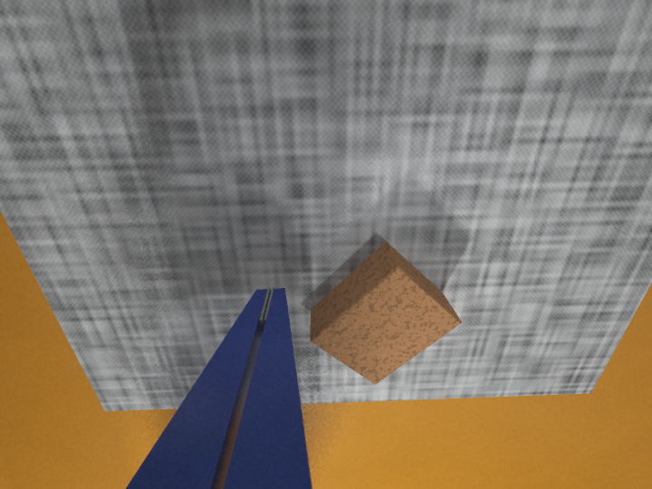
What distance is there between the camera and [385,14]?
0.124 m

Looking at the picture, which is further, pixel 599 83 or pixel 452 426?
pixel 452 426

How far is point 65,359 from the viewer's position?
0.662 ft

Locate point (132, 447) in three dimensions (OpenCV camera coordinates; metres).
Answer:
(-0.160, 0.168, 0.246)

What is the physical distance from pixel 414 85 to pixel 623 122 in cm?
10.6

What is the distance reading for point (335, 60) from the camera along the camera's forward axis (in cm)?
13.0

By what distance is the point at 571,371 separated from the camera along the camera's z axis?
0.726 feet

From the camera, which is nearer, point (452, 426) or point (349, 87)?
point (349, 87)

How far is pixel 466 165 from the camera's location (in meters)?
0.152

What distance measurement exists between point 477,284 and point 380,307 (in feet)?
0.240

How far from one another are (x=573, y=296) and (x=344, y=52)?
0.200m

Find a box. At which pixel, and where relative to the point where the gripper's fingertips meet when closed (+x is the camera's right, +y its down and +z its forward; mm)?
[381, 316], offset (59, 10, -9)

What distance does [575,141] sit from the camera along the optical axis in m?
0.149

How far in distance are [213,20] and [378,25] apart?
0.069m

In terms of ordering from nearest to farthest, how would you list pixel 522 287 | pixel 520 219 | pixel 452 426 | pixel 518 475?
pixel 520 219 → pixel 522 287 → pixel 452 426 → pixel 518 475

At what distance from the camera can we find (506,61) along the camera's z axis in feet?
0.434

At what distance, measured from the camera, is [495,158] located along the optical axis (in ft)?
0.495

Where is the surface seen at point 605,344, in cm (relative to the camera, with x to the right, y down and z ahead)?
(19.7, 7.1, 21.0)
